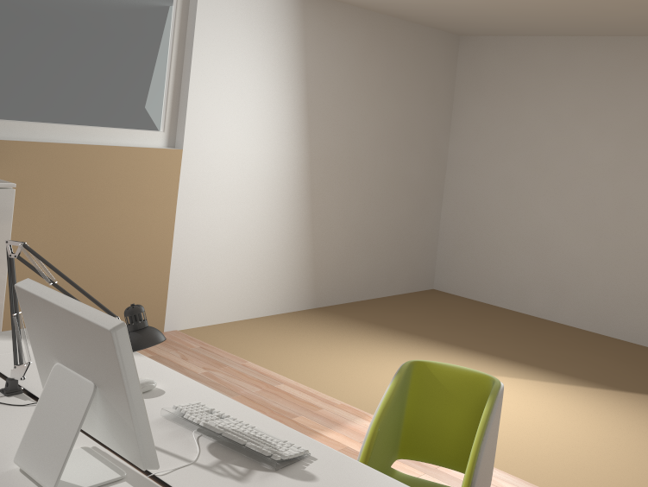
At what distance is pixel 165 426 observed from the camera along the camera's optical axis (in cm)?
228

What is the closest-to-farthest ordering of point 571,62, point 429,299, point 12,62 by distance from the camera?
point 12,62, point 571,62, point 429,299

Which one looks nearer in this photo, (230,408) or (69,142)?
(230,408)

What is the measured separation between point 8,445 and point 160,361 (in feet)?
9.53

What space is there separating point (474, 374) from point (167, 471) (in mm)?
1115

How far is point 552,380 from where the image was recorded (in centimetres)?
535

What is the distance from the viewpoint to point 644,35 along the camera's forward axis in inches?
246

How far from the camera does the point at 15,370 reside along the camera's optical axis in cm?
241

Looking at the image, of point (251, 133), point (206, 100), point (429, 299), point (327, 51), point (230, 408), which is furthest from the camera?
point (429, 299)

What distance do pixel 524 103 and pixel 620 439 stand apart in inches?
143

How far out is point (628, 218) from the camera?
6509 mm

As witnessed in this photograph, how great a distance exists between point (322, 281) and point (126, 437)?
489cm

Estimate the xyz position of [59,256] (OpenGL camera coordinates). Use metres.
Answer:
(-1.65, -0.07, -4.89)

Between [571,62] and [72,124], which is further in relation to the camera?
[571,62]

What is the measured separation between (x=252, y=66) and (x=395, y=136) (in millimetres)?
1889

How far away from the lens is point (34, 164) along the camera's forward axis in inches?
183

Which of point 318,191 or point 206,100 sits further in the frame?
point 318,191

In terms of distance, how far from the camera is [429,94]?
7.35 metres

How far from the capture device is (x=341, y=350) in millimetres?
5582

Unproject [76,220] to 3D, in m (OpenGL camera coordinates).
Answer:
(-1.57, 0.15, -4.92)

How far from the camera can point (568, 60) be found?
6.77 metres

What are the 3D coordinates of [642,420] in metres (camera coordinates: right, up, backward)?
(1.94, -1.07, -4.73)

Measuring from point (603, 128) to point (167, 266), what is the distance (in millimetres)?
3934
